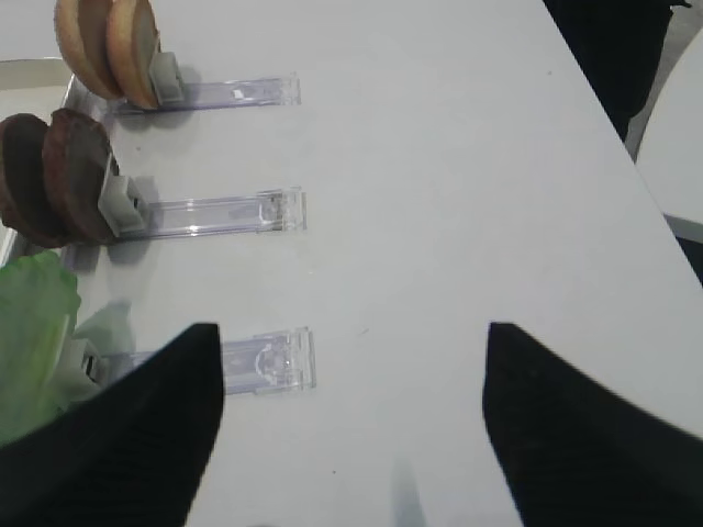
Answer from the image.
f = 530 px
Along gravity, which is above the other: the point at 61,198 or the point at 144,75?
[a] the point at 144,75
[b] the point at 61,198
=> b
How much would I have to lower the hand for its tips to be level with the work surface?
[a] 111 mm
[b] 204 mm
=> b
